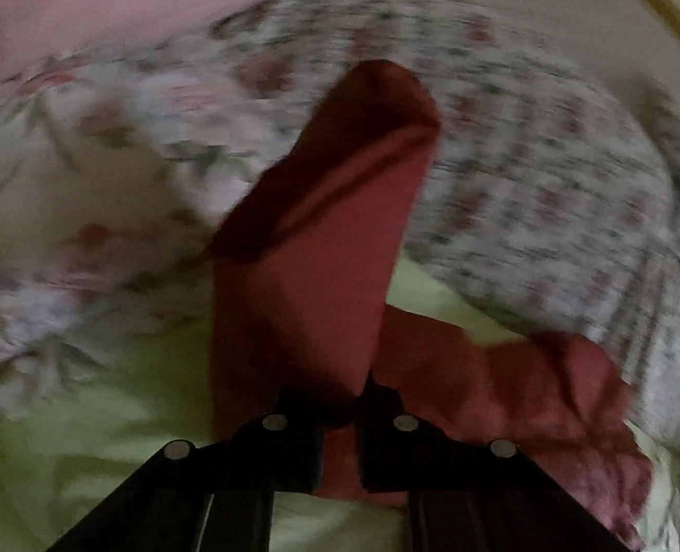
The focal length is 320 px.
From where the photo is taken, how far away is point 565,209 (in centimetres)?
30.0

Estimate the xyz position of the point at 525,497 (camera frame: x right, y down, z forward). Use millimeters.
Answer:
(39, 46, 46)

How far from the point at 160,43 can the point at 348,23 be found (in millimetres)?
204

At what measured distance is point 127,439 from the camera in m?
0.149

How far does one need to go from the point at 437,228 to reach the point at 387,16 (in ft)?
0.851

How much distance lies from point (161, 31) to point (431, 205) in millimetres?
345

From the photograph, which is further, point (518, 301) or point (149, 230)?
point (518, 301)

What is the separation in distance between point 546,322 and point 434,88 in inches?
13.19

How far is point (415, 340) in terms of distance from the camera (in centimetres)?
25.5

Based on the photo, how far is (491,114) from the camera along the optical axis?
0.284m

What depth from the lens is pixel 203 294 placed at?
0.252 metres

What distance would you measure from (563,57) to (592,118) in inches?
3.44

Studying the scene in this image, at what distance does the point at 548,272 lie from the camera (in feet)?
1.119

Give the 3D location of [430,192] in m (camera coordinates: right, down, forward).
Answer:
(0.103, -0.095, 0.346)

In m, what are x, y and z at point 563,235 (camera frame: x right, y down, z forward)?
(0.268, -0.050, 0.314)

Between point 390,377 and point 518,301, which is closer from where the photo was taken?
point 390,377

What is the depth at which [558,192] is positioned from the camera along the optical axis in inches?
11.63

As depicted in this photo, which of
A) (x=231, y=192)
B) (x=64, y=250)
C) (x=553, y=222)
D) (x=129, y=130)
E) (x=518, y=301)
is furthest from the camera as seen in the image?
(x=518, y=301)

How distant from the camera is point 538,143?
28.0 cm

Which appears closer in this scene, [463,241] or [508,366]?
[508,366]

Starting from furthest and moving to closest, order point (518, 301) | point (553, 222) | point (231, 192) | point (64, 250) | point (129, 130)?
1. point (518, 301)
2. point (553, 222)
3. point (231, 192)
4. point (129, 130)
5. point (64, 250)

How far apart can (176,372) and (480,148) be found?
35.6 centimetres

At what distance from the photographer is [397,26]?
0.269 metres
